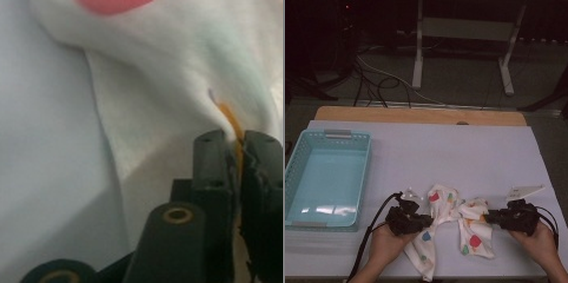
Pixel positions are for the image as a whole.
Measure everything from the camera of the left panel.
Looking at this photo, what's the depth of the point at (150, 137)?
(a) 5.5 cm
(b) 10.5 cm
b
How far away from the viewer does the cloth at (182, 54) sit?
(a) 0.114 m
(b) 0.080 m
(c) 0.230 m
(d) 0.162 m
a
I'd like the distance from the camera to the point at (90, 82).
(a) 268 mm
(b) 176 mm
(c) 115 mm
c
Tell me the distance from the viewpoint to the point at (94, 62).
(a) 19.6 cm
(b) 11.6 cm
b
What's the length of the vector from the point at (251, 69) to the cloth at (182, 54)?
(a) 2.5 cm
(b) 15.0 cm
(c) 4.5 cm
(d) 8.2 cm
a
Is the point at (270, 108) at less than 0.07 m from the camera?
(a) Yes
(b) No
b
